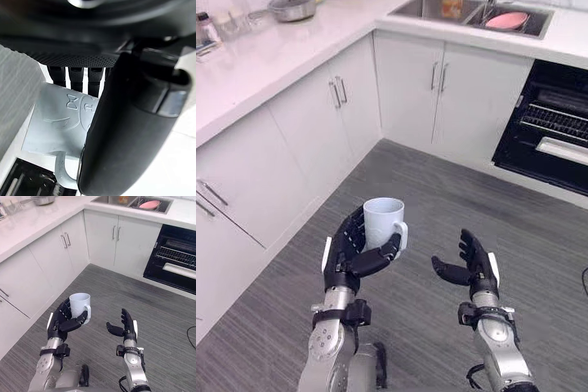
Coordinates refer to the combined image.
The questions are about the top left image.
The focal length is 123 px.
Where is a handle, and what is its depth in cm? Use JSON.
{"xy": [61, 169], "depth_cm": 9.9}
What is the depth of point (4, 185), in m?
0.998
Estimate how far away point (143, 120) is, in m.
0.042
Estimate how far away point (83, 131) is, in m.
0.111
